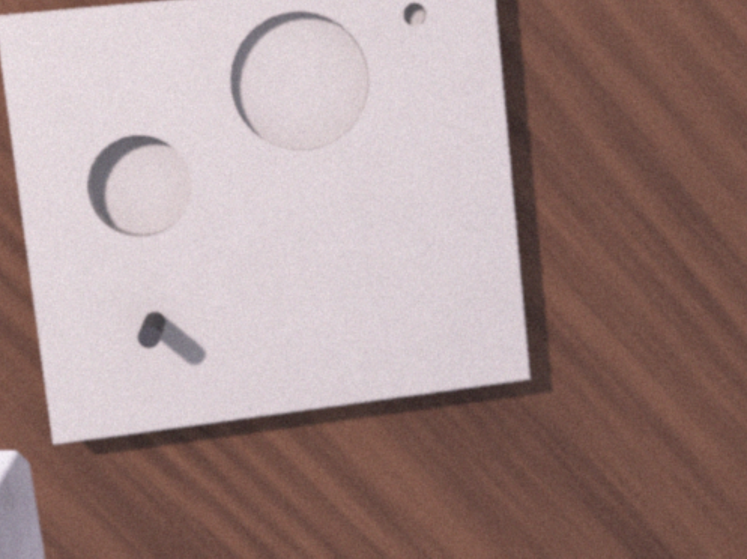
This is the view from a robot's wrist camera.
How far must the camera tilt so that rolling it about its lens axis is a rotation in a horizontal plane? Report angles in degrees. Approx. 11 degrees.
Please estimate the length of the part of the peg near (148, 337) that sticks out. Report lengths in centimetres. Approx. 2 cm.
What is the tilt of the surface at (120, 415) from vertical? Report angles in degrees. Approx. 90 degrees.
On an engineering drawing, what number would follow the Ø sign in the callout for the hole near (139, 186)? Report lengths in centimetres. Approx. 3 cm.
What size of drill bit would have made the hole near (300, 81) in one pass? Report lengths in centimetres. Approx. 4 cm.
